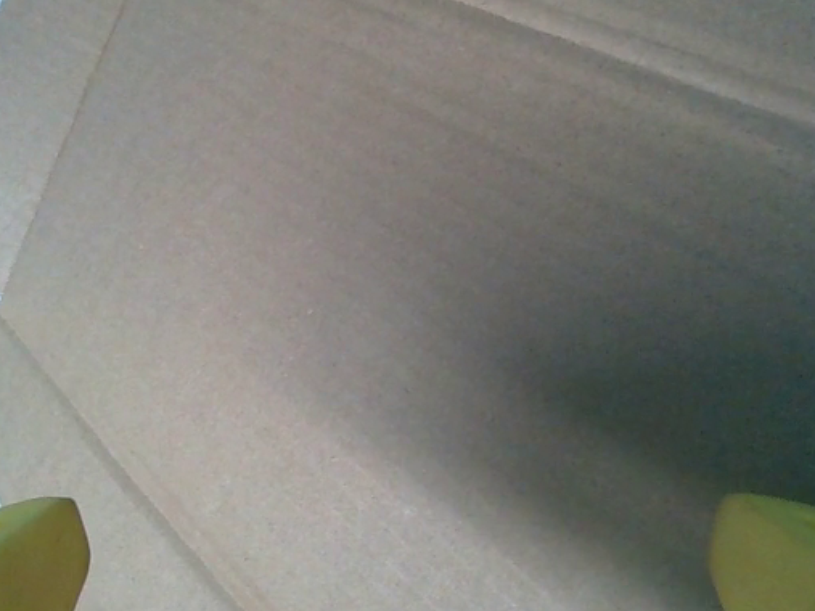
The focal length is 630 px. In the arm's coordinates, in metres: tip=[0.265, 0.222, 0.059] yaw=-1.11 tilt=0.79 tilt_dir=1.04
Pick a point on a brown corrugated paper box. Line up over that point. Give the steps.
Brown corrugated paper box: pixel (428, 248)
Spot straight below the gripper: (504, 490)
Gap right in the image ≈ -0.016 m
Gap up in the image ≈ 0.056 m
Image right, in the arm's axes = (cos(yaw), sin(yaw)) = (cos(-1.11), sin(-1.11)) = (0.445, -0.896)
Image up, in the arm's axes = (-sin(yaw), cos(yaw)) = (0.896, 0.445)
Move = gap right * image right + gap up * image up = -0.016 * (0.445, -0.896) + 0.056 * (0.896, 0.445) = (0.043, 0.039) m
Goal = tip + move = (0.265, 0.222) + (0.043, 0.039) = (0.308, 0.261) m
Length of the move = sqrt(0.043^2 + 0.039^2) = 0.058 m
Lined up before moving (within 0.02 m)? 0.058 >= 0.02, so no
